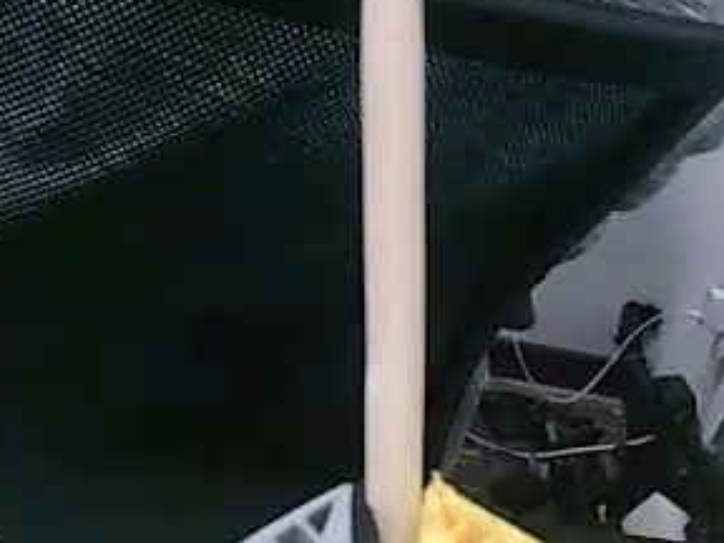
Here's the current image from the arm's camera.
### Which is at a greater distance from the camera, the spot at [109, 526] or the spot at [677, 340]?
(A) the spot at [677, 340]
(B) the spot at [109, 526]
A

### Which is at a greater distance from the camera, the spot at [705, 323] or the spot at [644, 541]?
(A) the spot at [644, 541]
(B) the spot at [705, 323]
B

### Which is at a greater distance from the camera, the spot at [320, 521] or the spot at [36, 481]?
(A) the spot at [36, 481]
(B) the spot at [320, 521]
A

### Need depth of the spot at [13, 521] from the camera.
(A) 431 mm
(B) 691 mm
A

